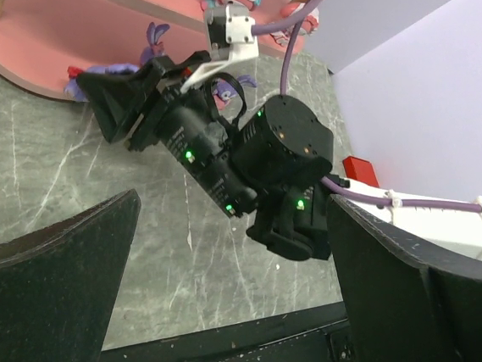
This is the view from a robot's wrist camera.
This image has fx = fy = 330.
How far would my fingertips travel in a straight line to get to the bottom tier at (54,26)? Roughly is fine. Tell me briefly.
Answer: Roughly 39 cm.
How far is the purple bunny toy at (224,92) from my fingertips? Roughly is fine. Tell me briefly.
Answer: The fingertips are 39 cm from the purple bunny toy at (224,92).
